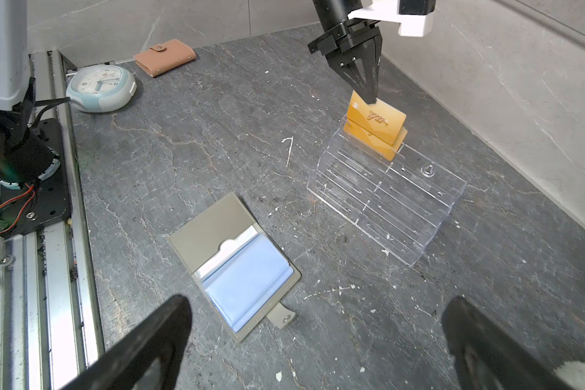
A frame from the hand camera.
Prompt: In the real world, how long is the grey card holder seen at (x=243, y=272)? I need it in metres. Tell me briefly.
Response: 0.182 m, roughly.

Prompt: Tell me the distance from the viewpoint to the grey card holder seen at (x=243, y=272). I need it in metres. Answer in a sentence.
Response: Its depth is about 0.346 m.

